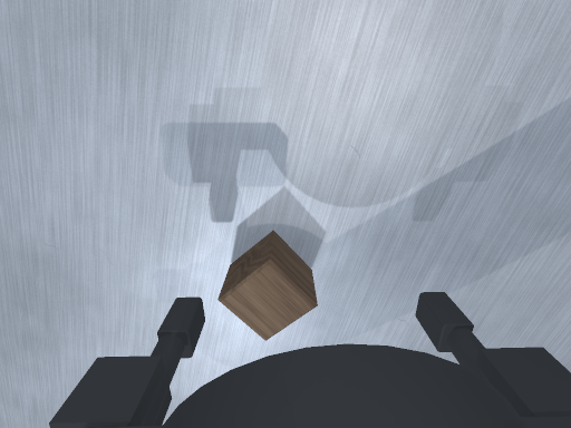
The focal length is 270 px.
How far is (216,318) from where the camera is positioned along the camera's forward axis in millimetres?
160

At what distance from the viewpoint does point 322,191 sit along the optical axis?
0.433 ft

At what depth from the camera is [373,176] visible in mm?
129

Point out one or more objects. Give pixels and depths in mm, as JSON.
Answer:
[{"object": "cube", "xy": [269, 287], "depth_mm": 115}]

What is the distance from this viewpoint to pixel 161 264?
0.147m

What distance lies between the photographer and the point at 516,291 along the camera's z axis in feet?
0.501

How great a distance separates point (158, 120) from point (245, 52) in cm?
4.8

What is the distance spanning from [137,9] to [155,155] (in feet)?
0.185

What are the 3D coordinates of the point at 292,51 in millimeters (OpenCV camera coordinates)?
(3, -66, 111)

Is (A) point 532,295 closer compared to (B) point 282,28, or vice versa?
(B) point 282,28

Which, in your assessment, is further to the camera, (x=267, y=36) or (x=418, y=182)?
(x=418, y=182)

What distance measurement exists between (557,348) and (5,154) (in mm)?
320

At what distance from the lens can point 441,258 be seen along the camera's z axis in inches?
5.72

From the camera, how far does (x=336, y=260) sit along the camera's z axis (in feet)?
0.479

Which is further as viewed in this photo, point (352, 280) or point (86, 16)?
point (352, 280)

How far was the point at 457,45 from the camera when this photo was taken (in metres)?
0.110

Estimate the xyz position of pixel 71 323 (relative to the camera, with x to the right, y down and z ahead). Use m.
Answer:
(-0.127, 0.065, 0.162)

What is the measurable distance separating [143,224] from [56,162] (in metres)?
0.047
